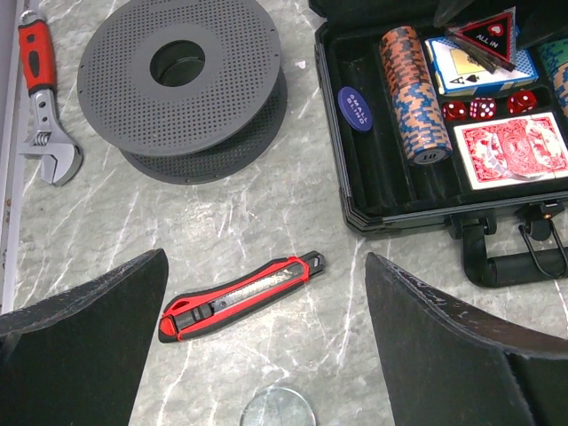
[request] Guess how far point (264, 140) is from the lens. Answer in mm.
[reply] ~395 mm
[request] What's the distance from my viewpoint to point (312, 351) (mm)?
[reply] ~333 mm
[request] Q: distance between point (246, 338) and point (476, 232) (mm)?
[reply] ~216 mm
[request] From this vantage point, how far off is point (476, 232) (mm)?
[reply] ~312 mm
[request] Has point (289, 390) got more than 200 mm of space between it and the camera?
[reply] yes
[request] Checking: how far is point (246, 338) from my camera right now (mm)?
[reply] ~342 mm
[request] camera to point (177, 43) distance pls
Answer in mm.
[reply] ~375 mm
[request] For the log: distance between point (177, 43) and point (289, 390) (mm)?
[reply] ~339 mm
